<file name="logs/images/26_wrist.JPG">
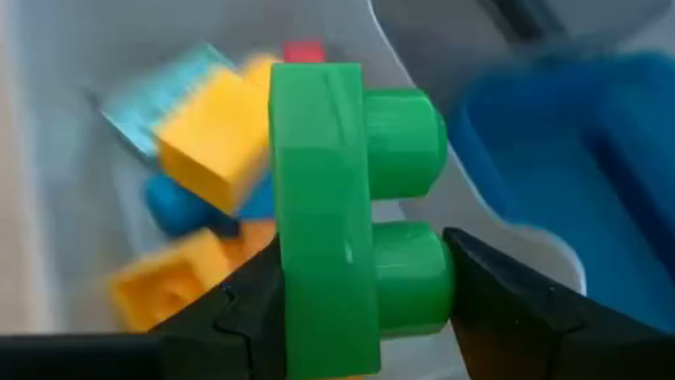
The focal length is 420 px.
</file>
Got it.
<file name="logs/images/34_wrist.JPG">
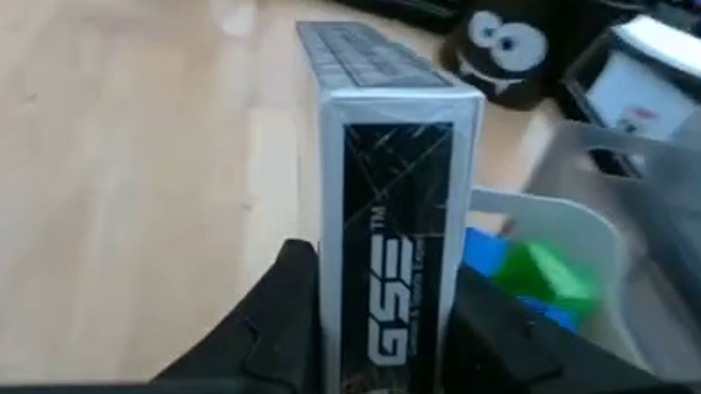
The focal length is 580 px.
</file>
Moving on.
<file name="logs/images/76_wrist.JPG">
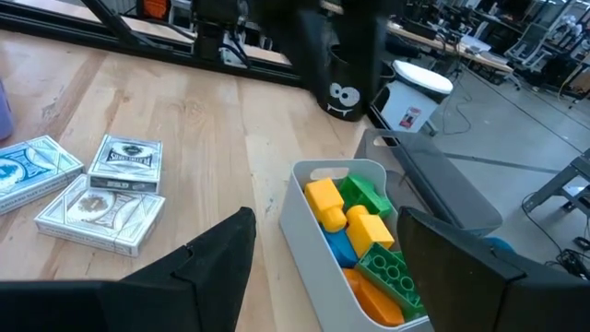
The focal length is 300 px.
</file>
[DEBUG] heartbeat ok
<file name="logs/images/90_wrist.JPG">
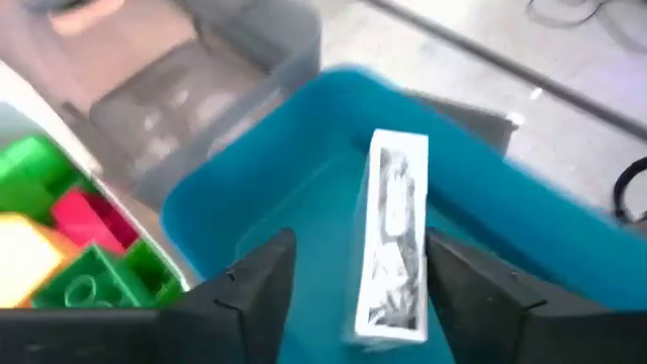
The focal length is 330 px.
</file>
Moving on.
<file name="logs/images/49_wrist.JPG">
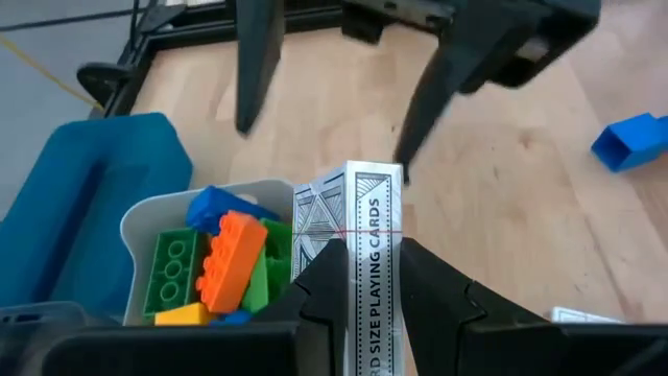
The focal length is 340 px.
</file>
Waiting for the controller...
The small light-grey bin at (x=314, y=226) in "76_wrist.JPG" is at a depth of 287 millimeters.
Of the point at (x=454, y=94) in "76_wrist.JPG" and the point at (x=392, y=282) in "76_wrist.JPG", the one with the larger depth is the point at (x=454, y=94) in "76_wrist.JPG".
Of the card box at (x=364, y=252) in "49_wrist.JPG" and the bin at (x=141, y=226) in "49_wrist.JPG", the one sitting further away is the bin.
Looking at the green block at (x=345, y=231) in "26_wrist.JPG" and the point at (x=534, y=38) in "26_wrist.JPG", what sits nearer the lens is the green block at (x=345, y=231) in "26_wrist.JPG".
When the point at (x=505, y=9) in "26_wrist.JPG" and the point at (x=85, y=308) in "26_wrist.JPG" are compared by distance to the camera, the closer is the point at (x=85, y=308) in "26_wrist.JPG".
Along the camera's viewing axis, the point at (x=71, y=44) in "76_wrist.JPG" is 524 millimeters out.
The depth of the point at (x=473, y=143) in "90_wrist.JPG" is 143 millimeters.
